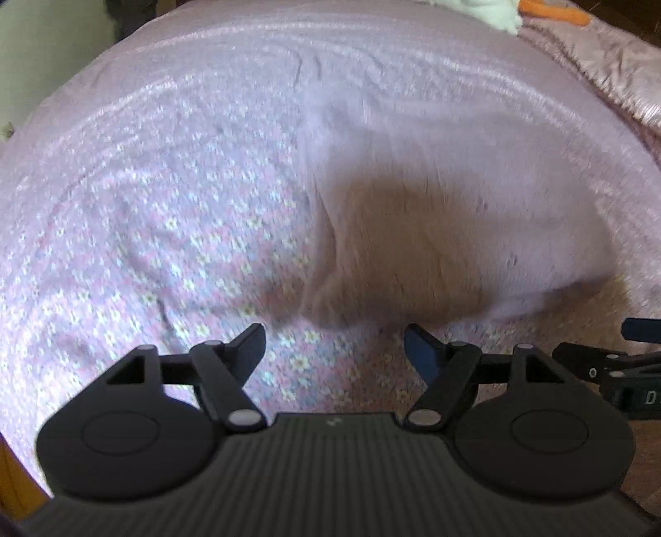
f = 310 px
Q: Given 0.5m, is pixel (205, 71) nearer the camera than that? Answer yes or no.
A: Yes
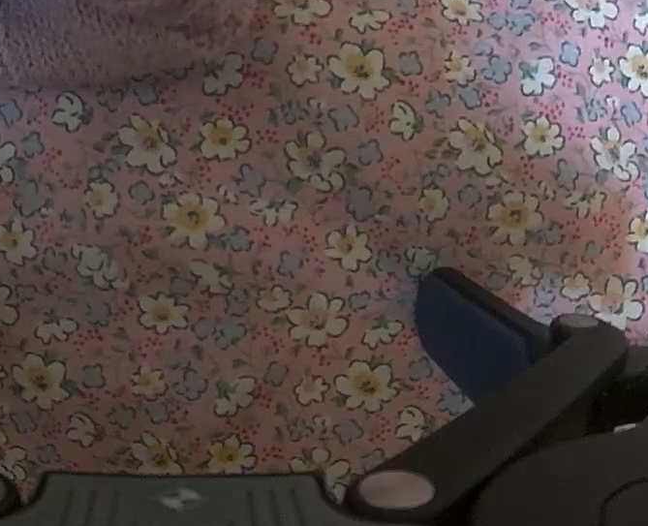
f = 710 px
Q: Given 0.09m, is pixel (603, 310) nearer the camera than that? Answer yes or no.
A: No
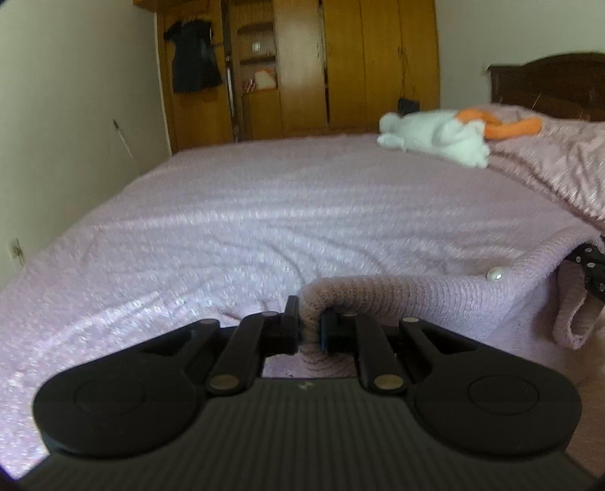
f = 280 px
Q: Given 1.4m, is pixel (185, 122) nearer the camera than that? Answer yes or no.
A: No
